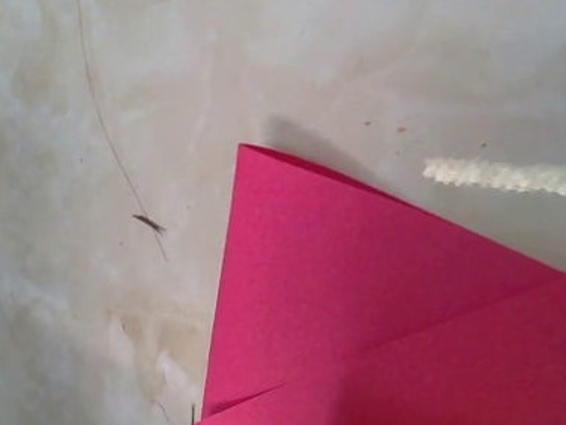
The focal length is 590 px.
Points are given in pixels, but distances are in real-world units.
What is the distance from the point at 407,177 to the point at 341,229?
0.012m

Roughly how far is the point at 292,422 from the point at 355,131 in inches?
1.90

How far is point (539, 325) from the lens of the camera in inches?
2.56

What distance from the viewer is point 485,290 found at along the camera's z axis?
0.234 feet

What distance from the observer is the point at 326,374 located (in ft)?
0.293

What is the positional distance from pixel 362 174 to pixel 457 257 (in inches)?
0.79

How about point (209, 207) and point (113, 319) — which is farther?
point (113, 319)

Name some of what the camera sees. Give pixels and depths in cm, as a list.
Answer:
- paper (445, 325): 7.4 cm
- thin scratch (108, 141): 13.7 cm

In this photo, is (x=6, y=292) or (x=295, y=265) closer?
(x=295, y=265)

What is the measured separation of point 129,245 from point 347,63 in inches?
2.80

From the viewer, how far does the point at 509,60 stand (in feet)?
0.229

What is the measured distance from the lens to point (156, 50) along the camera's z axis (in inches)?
4.76

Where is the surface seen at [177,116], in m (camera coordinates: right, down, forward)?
(-0.020, -0.019, 0.118)

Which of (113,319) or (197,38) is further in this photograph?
(113,319)

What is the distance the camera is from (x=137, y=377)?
13.9 cm

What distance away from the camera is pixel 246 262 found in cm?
10.2

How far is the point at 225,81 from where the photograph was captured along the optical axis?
10.7 centimetres

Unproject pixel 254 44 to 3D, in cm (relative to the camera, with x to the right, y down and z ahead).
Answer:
(-0.5, -2.8, 10.1)
